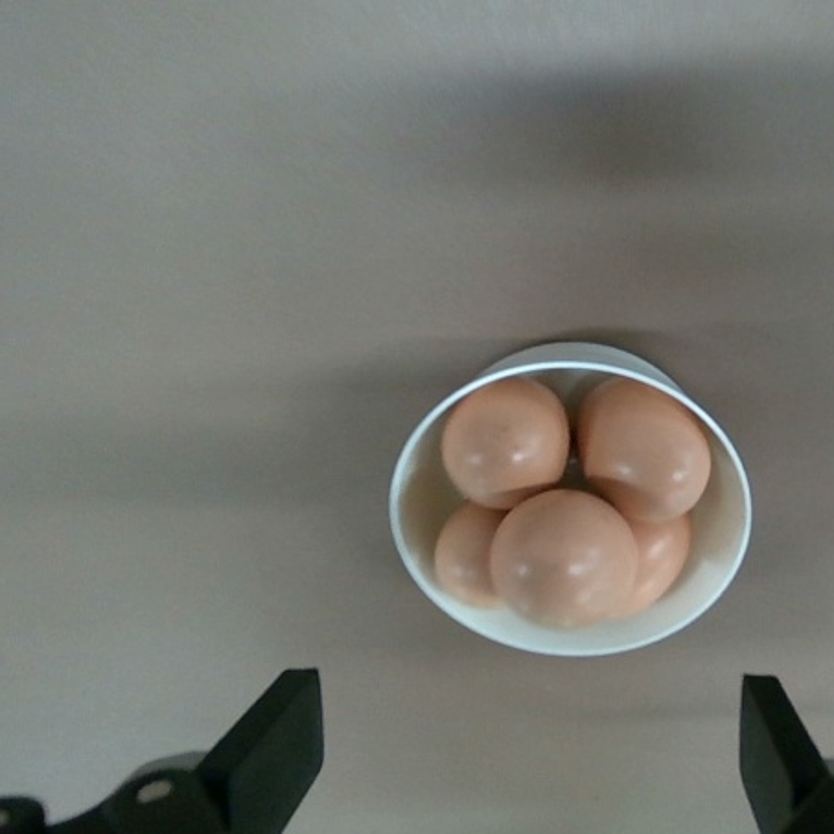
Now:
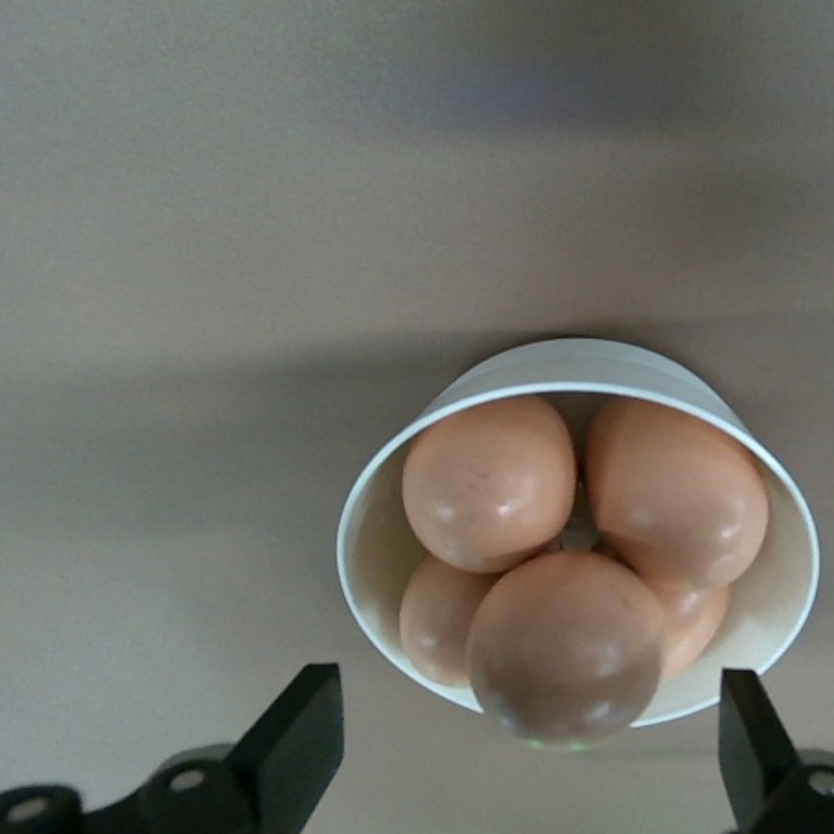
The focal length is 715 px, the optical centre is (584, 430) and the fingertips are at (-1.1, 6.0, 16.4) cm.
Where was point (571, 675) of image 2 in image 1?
[565, 566]
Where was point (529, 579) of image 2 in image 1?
[534, 504]
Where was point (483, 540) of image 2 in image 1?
[503, 477]
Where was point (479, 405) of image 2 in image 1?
[500, 380]
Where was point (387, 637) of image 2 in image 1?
[426, 574]
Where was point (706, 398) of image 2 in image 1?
[666, 380]
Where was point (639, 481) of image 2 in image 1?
[616, 436]
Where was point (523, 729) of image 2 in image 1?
[532, 611]
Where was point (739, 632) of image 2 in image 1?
[698, 572]
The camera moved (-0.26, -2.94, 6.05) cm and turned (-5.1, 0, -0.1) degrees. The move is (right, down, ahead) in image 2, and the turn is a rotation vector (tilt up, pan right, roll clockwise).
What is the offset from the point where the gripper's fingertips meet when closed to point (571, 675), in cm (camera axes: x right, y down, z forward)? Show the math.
In image 1: (565, 566)
Lens distortion: small
Without the rotation = (565, 566) rotated by (5.1, 0, 0.1) degrees = (565, 501)
Shift in y = 501 − 675 = -174 px
Pixels from centre = 501 − 430 = 71 px
Depth = (focal length × move down − pixels from centre × move ahead) / shift = (715 × (-2.94) − 71 × 6.05) / (-174) = (-2102.1 − 429.55) / (-174) = -2531.65 / (-174) = 14.5 cm
Right of the camera = (x − centre x) × depth / focal length = (571 − 584) × 14.5 / 715 = -0.3 cm
Down from the camera = (y − centre y) × depth / focal length = (675 − 430) × 14.5 / 715 = 5.0 cm
Offset = (right, down, depth) − fingertips = (-0.3, 5.0, 14.5) − (-1.1, 6.0, 16.4) = (0.8, -1.0, -1.9) cm
Would closing now pinch that exact spot? maybe
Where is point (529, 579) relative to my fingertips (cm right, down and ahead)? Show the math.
In image 1: (534, 504)
Lens distortion: small
Without the rotation = (534, 504) rotated by (5.1, 0, 0.1) degrees = (534, 440)
Shift in y = 440 − 579 = -139 px
Pixels from centre = 440 − 430 = 10 px
Depth = (focal length × move down − pixels from centre × move ahead) / shift = (715 × (-2.94) − 10 × 6.05) / (-139) = (-2102.1 − 60.5) / (-139) = -2162.6 / (-139) = 15.6 cm
Right of the camera = (x − centre x) × depth / focal length = (529 − 584) × 15.6 / 715 = -1.2 cm
Down from the camera = (y − centre y) × depth / focal length = (579 − 430) × 15.6 / 715 = 3.3 cm
Offset = (right, down, depth) − fingertips = (-1.2, 3.3, 15.6) − (-1.1, 6.0, 16.4) = (-0.1, -2.7, -0.8) cm
Would closing now pinch that exact spot? no
